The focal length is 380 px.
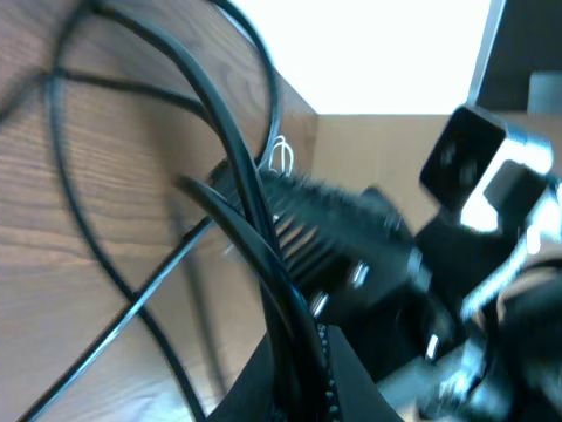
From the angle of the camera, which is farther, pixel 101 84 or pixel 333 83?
pixel 333 83

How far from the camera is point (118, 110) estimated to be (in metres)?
0.401

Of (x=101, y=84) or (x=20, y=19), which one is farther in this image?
(x=101, y=84)

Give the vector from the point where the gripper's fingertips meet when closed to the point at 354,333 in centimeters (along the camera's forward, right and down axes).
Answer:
(7.0, 2.7, 2.0)

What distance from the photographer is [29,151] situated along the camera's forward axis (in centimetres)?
32.2

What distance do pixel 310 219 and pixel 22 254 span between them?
28.6 cm

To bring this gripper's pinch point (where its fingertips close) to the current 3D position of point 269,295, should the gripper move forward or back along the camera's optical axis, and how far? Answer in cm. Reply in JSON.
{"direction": "back", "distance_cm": 2.1}

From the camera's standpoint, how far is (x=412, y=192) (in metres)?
0.883

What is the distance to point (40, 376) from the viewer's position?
349mm

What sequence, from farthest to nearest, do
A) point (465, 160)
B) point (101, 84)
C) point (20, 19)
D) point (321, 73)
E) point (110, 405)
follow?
point (321, 73) → point (110, 405) → point (101, 84) → point (20, 19) → point (465, 160)

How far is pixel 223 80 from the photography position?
57.2cm

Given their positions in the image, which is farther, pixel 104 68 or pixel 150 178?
pixel 150 178

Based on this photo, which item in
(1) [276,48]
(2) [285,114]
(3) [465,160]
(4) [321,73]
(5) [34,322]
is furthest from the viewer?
(2) [285,114]

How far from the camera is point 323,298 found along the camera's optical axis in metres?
0.161

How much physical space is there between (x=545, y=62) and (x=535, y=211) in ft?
2.635

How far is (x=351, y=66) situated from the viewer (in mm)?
693

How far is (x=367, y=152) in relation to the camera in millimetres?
939

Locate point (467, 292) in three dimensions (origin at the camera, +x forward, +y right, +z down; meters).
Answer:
(0.155, 0.079, 0.034)

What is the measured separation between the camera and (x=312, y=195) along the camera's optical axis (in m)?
0.151

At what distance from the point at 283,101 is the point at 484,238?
674 millimetres

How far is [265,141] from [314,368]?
2.191 ft

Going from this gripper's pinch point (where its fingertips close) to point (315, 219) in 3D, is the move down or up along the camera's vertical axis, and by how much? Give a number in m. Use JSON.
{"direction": "up", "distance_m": 0.030}

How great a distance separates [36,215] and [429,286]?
0.321 meters

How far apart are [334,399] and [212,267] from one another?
548 millimetres

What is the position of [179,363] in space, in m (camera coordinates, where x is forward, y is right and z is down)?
(0.540, -0.141, 0.214)

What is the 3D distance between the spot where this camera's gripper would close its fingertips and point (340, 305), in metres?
0.067

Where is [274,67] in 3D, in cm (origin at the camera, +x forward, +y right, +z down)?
(73.0, -1.1, -27.5)
